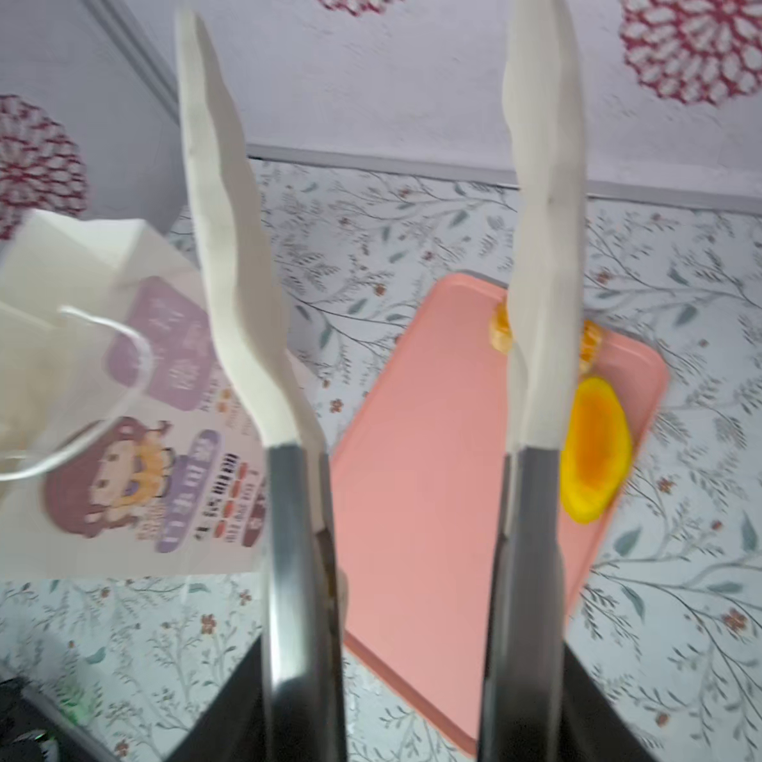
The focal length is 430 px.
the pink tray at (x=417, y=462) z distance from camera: 45.4 centimetres
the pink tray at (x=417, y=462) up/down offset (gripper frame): down: 19.5 centimetres
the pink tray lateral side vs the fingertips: right
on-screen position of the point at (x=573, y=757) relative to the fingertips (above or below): below
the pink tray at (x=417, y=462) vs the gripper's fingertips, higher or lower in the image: higher
